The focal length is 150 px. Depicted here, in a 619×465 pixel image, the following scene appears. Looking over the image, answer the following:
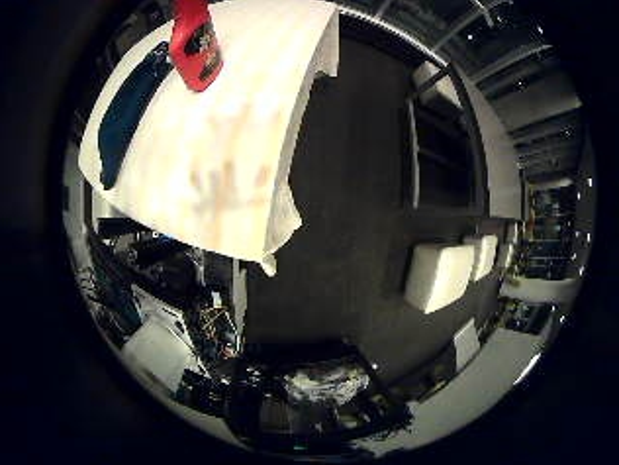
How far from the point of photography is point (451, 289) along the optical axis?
0.854 meters

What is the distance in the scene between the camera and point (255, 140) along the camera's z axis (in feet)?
0.665

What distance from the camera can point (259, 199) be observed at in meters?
0.222

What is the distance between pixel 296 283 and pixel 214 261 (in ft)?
1.828

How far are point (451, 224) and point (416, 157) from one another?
3.295 feet

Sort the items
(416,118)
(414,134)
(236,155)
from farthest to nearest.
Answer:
(416,118), (414,134), (236,155)

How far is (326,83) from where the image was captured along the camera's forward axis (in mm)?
744

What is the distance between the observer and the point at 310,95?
2.468 feet

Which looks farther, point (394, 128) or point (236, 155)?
point (394, 128)

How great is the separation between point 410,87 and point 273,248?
78.76 inches

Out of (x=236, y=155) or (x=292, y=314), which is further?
(x=292, y=314)

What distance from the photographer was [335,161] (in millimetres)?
875

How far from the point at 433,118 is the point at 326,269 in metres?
1.858

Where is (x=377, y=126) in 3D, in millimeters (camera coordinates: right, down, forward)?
(519, -804, 866)

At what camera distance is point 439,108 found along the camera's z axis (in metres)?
0.757

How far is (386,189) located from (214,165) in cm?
107.8

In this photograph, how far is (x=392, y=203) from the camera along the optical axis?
3.252 feet

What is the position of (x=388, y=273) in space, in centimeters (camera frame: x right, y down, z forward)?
(61.6, 35.8, 108.8)

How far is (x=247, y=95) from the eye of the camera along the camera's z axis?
18.2cm

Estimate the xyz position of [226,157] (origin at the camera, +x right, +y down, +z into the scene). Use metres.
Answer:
(-0.139, -0.110, 0.201)

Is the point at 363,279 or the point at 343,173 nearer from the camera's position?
the point at 343,173

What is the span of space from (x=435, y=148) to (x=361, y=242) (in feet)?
3.981

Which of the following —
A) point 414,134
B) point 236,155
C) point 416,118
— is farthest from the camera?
point 416,118
